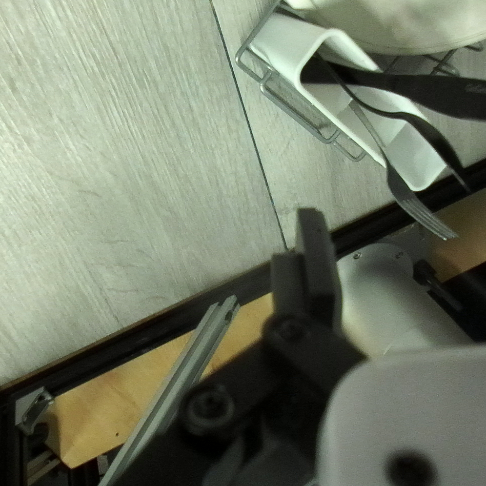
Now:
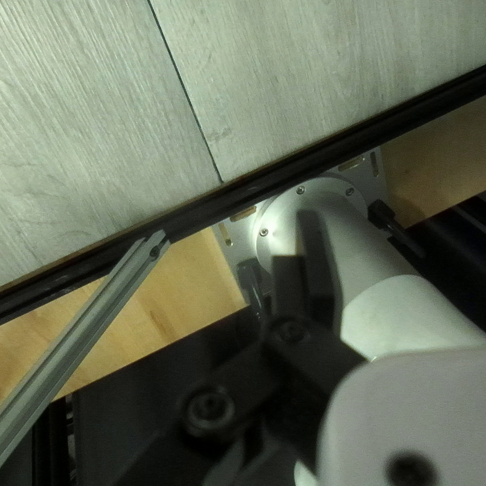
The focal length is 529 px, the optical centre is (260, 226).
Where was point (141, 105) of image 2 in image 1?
[225, 187]
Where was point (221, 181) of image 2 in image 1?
[286, 248]
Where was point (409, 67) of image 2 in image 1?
[458, 145]
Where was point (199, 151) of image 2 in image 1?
[270, 224]
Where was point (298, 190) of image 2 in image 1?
[355, 256]
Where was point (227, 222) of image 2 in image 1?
hidden
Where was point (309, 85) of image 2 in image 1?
[371, 164]
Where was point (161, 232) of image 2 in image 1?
[233, 297]
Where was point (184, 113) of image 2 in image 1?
[260, 192]
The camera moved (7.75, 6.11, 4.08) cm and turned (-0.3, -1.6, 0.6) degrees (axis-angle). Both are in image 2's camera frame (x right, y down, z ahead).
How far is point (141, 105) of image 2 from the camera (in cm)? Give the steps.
Same point in image 1: (225, 187)
Lens distortion: small
With the camera's turn undone = (225, 187) rotated by (0.3, 1.6, -0.6) degrees = (239, 185)
Parallax in x = 239 - 141 = 98 px
Pixels from centre = 239 - 260 = -21 px
Depth = (focal length × move right - pixels from centre × move ahead) / parallax = (529 × 7.75 - (-21) × 4.08) / 98 = (4099.75 - (-85.68)) / 98 = 4185.43 / 98 = 42.7 cm
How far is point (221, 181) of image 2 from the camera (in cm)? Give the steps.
Same point in image 1: (286, 248)
Lens distortion: small
With the camera's turn undone = (286, 248) rotated by (0.3, 1.6, -0.6) degrees = (301, 245)
Parallax in x = 301 - 221 = 80 px
Pixels from centre = 301 - 260 = 41 px
Depth = (focal length × move right - pixels from centre × move ahead) / parallax = (529 × 7.75 - 41 × 4.08) / 80 = (4099.75 - 167.28) / 80 = 3932.47 / 80 = 49.2 cm
